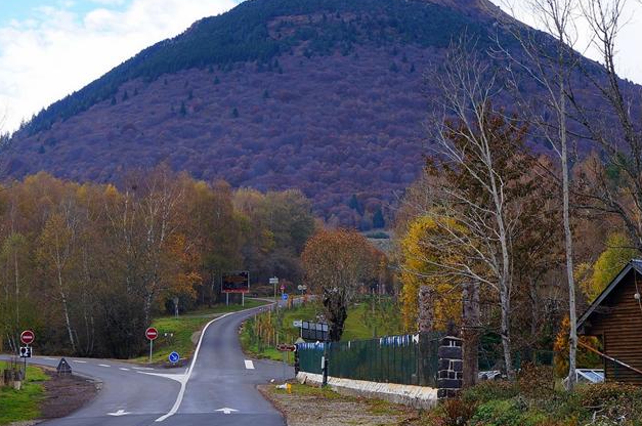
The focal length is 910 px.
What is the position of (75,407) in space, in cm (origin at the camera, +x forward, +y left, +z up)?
(2941, 786, -621)

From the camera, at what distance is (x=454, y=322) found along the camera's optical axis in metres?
27.0

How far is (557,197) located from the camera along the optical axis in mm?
28784

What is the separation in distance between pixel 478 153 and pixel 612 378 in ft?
37.0

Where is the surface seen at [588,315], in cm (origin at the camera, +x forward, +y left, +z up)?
(3441, -1014, -390)

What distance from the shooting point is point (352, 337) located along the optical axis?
7646 centimetres

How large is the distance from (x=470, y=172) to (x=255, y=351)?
4183cm

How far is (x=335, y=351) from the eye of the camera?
4034 cm

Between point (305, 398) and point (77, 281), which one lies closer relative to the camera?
point (305, 398)

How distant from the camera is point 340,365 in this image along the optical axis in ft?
129

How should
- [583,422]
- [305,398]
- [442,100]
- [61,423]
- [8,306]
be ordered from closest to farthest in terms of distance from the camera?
[583,422] < [61,423] < [442,100] < [305,398] < [8,306]

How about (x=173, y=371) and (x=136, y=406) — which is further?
(x=173, y=371)

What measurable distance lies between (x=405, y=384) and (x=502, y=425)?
10858mm

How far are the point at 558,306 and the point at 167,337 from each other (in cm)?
4584

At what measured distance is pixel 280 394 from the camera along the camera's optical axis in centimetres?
3611

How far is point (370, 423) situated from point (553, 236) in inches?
439

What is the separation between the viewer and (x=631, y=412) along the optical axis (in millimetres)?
16950

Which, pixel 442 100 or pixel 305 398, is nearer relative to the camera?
pixel 442 100

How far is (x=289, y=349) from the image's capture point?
225ft

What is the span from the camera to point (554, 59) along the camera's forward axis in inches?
924

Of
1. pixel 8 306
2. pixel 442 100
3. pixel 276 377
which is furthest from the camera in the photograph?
pixel 8 306

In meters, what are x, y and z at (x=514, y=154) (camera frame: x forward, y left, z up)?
(30.66, -6.53, 1.99)

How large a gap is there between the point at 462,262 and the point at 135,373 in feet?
88.7
